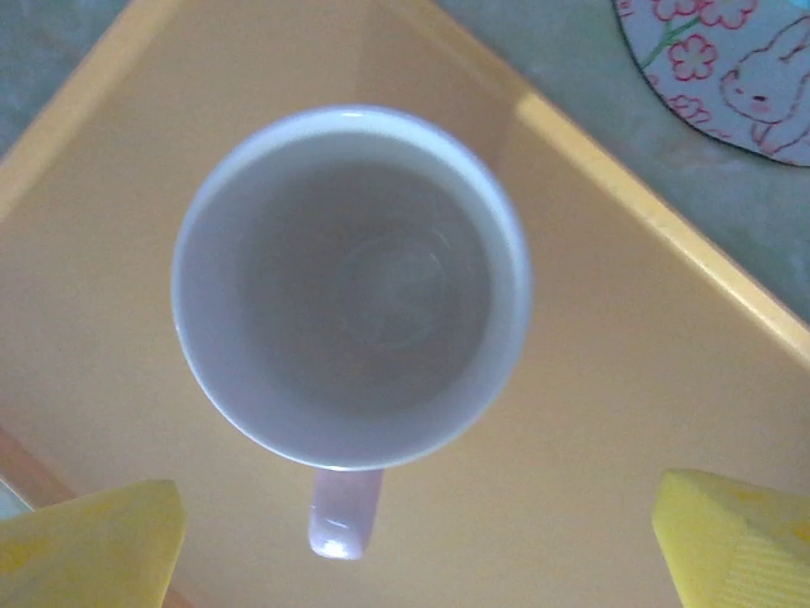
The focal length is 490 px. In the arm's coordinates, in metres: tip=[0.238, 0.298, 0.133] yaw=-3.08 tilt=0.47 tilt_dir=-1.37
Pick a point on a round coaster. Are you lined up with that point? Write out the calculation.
Round coaster: pixel (727, 62)
Going straight down, the gripper lands at: (422, 470)
Gap right in the picture ≈ 0.126 m
Gap up in the picture ≈ 0.138 m
Picture right, in the arm's axes = (cos(yaw), sin(yaw)) = (cos(-3.08), sin(-3.08)) = (-0.998, -0.062)
Picture up, in the arm's axes = (-sin(yaw), cos(yaw)) = (0.062, -0.998)
Move = gap right * picture right + gap up * picture up = 0.126 * (-0.998, -0.062) + 0.138 * (0.062, -0.998) = (-0.117, -0.146) m
Target = tip + move = (0.238, 0.298) + (-0.117, -0.146) = (0.121, 0.152) m
Length of the move = sqrt((-0.117)^2 + (-0.146)^2) = 0.187 m
Lined up (within 0.02 m)? 0.187 >= 0.02, so no
